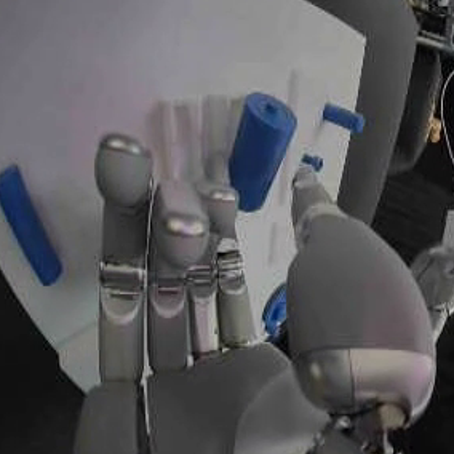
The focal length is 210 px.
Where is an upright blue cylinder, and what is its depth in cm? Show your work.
Location: (261, 151)
Edge pixels: (234, 147), (282, 159)
Apparent size = sqrt((282 - 234)^2 + (159 - 147)^2) = 49 px
Physical size: about 3.1 cm
Depth = focal length * physical size / apparent size = 210 * 3.1 / 49 = 13.3 cm
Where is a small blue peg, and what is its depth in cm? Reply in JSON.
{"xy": [344, 119], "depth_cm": 19.0}
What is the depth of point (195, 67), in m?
0.112
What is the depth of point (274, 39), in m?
0.138
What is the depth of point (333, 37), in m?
0.181
